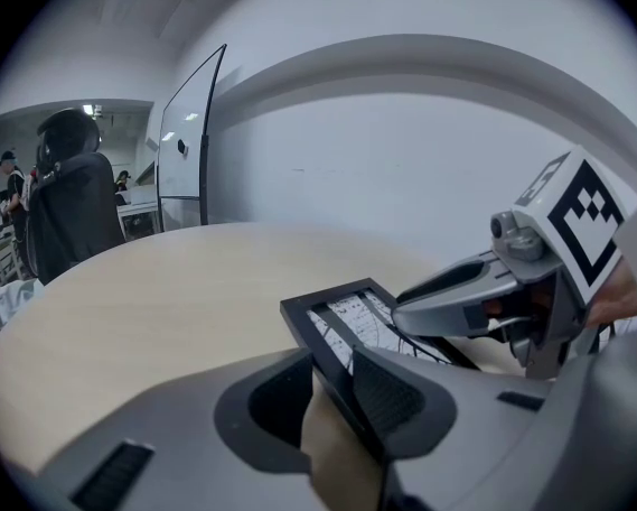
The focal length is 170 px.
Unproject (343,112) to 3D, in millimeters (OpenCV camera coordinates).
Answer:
(94, -613, 600)

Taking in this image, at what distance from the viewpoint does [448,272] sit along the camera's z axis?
0.133 metres

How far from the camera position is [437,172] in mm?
478

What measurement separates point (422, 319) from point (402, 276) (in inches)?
9.07

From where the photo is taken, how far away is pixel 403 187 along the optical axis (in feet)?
1.824

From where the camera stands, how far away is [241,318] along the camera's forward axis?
17.9 centimetres

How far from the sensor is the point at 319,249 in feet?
1.421

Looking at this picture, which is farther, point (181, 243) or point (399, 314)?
point (181, 243)

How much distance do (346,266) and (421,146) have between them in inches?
21.01

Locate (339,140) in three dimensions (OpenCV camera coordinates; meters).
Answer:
(0.083, -0.490, 0.642)

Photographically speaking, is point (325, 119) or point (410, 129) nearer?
point (410, 129)

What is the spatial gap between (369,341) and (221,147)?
1.572m

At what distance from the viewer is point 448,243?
50.6 cm

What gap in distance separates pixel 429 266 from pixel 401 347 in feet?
1.165

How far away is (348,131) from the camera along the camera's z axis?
2.010 feet

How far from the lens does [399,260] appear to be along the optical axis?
1.323 ft

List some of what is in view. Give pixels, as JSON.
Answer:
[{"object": "glass panel", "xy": [188, 138]}]

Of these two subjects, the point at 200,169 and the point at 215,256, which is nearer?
the point at 215,256
